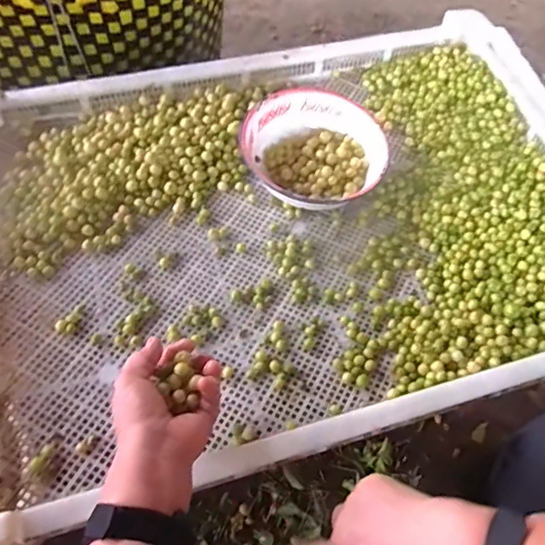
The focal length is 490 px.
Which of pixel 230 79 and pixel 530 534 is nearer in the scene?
pixel 530 534

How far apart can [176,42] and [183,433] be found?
752 millimetres

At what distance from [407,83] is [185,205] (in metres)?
0.413

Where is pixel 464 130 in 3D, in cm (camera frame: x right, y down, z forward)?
(28.9, -21.3, 73.8)

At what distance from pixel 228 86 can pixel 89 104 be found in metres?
0.205

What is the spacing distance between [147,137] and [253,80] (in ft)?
0.628

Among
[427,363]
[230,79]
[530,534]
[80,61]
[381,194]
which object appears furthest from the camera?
[80,61]

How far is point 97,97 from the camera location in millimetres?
768

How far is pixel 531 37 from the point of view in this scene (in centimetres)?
141.3

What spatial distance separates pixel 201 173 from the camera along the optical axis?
70.8 centimetres

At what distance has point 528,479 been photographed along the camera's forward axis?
426mm

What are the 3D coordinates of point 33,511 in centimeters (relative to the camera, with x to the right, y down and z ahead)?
(-21.2, 21.4, 44.4)

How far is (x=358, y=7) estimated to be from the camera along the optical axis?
1.489 meters

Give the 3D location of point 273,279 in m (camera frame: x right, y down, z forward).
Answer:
(0.002, 0.010, 0.623)

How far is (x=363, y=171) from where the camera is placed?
0.687 metres

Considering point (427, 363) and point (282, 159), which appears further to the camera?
point (282, 159)

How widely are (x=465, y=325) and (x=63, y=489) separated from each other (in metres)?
0.466

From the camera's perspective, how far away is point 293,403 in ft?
1.747

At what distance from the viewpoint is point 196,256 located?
0.650 m

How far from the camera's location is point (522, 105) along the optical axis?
74.2 cm

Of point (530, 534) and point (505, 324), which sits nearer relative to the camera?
point (530, 534)

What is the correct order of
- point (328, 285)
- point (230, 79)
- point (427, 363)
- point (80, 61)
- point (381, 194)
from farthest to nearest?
point (80, 61) → point (230, 79) → point (381, 194) → point (328, 285) → point (427, 363)

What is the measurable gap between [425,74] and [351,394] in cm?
54.9
